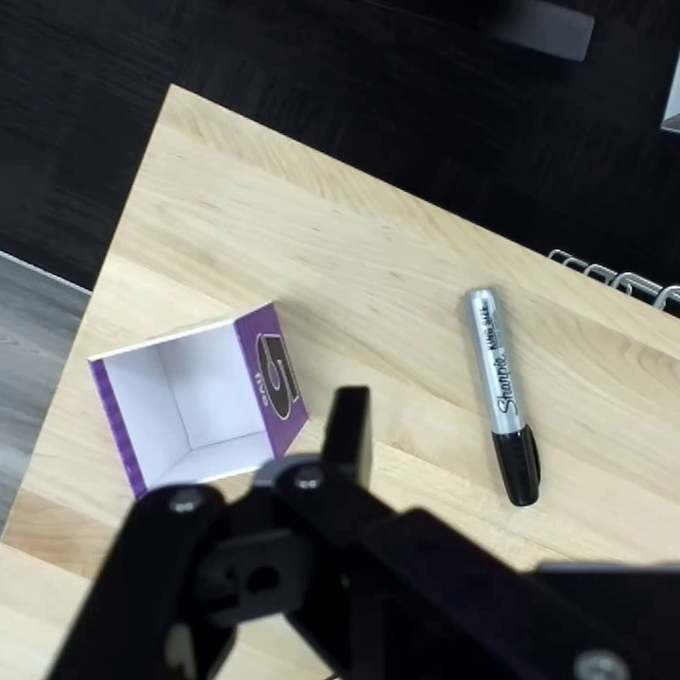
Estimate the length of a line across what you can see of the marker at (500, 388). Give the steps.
Actual size ≈ 13.7 cm
Edge pixels: (476, 290), (529, 504)
Apparent size = √((529 − 476)² + (504 − 290)²) = 220 px
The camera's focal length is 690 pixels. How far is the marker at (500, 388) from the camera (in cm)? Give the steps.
Distance = focal length × actual size ÷ apparent size = 690 × 13.7 ÷ 220 = 43.0 cm
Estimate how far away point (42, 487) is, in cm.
46.2
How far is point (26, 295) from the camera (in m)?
1.356
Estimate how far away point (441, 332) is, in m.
0.433
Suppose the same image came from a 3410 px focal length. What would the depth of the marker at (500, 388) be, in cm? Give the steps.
Distance = focal length × actual size ÷ apparent size = 3410 × 13.7 ÷ 220 = 212.3 cm
